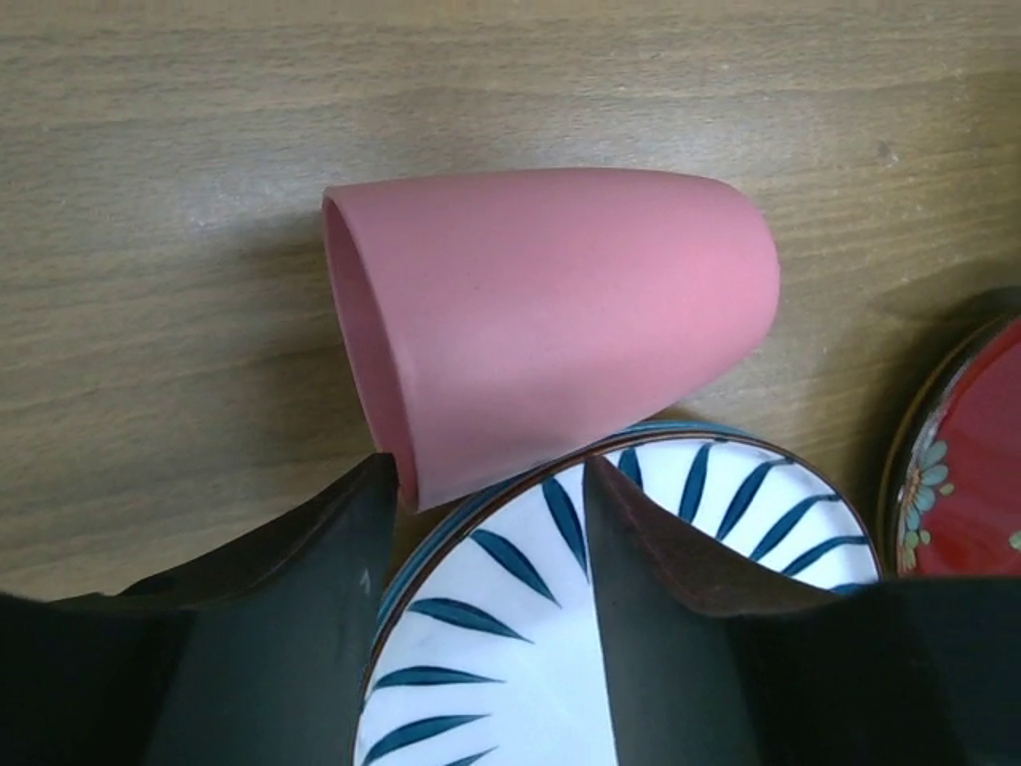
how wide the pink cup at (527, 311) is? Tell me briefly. About 6.4 cm.
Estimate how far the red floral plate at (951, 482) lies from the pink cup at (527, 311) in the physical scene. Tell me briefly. Roughly 22.7 cm.
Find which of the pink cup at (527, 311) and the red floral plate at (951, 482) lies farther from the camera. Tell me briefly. the red floral plate
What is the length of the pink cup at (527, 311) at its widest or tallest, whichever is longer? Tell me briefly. 11.3 cm or so.
